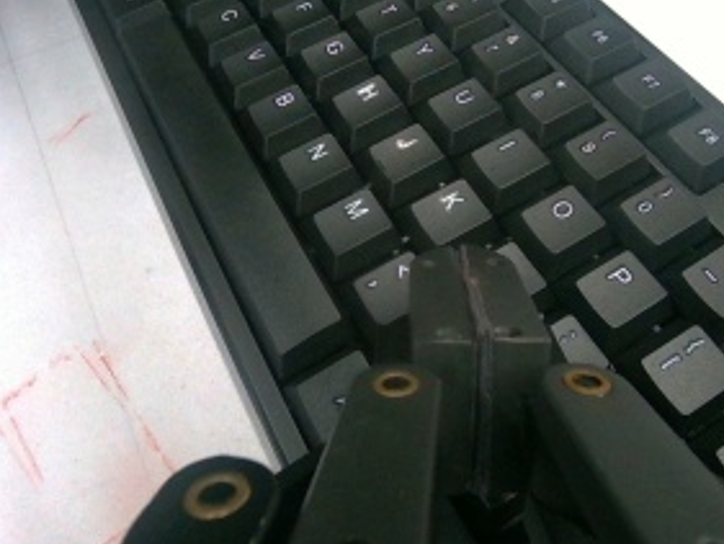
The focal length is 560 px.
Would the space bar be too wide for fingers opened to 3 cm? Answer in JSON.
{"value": false}

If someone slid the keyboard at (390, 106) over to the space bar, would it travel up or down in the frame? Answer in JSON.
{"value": "down"}

